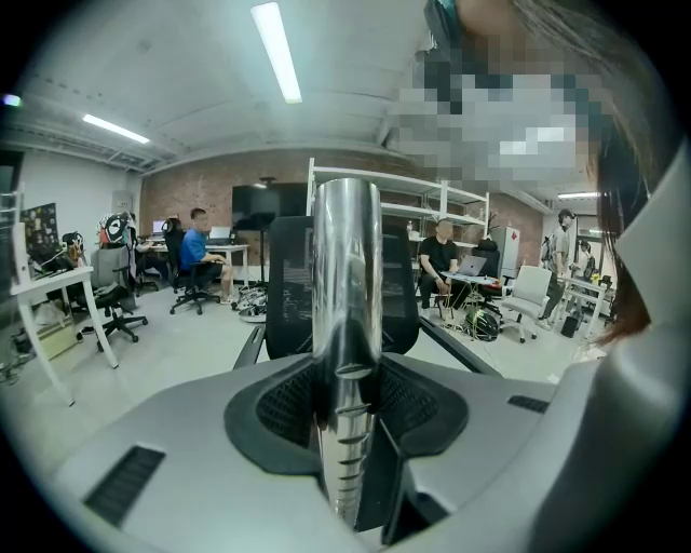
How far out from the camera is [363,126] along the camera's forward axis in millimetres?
2358

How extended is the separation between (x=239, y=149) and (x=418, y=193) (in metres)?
3.657

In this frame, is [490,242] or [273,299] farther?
[490,242]

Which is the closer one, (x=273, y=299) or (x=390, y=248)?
(x=273, y=299)

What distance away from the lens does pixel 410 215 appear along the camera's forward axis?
280.5 centimetres

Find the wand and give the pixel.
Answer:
[347,270]

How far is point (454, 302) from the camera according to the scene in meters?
1.808

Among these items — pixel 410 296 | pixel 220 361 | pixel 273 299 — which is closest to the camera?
pixel 273 299

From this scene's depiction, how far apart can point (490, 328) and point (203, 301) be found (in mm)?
3902

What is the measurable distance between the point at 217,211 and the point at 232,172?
83.8cm

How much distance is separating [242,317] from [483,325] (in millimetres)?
2846

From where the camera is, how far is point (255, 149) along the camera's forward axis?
2504 mm

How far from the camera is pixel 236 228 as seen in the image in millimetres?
2414

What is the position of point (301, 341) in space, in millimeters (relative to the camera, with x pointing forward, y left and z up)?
(466, 129, -204)

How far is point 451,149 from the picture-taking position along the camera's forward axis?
86.68 inches

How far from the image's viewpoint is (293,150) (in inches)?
103.41

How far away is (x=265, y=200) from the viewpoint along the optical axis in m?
2.351

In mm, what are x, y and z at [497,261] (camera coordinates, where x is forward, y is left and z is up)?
(2287, -2700, 221)
